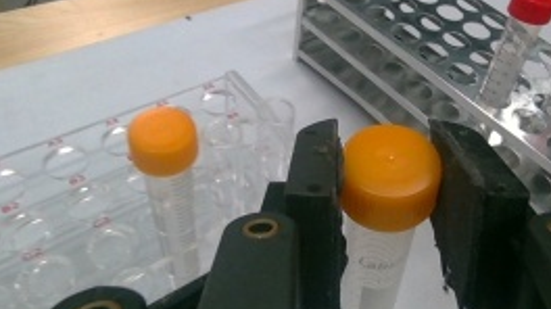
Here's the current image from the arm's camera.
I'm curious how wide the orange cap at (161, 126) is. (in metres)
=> Roughly 0.02m
